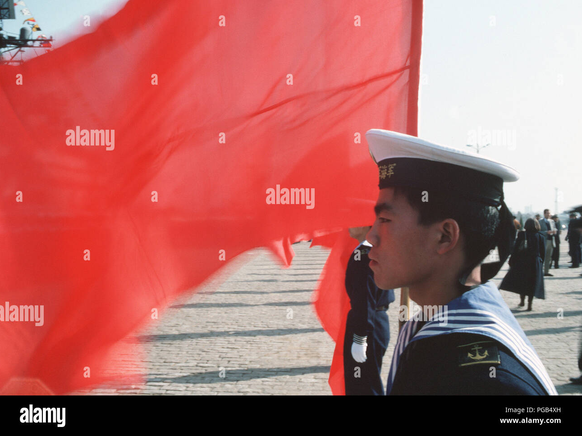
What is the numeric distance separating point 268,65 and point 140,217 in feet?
3.61

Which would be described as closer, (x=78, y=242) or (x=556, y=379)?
(x=78, y=242)

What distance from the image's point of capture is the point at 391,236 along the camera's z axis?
61.3 inches

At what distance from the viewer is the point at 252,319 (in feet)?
28.2

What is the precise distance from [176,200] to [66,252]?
586mm

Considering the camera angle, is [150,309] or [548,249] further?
[548,249]

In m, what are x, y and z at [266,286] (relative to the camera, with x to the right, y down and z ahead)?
(-0.66, 1.82, 12.45)

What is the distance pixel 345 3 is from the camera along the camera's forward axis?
2680 mm

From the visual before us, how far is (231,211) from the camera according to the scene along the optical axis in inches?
101

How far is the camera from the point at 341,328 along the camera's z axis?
3.33m

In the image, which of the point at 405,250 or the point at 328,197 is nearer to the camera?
the point at 405,250

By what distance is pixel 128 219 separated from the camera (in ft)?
7.63

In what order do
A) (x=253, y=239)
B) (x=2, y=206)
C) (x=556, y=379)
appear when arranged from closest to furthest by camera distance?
(x=2, y=206) → (x=253, y=239) → (x=556, y=379)

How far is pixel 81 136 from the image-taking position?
2.28m

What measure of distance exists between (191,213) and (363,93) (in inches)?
48.0

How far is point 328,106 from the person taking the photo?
8.94 feet

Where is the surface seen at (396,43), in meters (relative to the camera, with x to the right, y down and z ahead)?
(0.62, -1.02, 2.75)

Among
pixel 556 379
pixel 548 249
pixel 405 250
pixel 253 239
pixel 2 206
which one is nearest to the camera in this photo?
pixel 405 250

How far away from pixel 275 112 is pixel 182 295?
1120 millimetres

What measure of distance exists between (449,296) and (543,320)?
7.97 m

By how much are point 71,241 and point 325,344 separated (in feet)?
17.5

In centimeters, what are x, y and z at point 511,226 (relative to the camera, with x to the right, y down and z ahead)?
(78, 3, 165)

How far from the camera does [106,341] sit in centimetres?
224
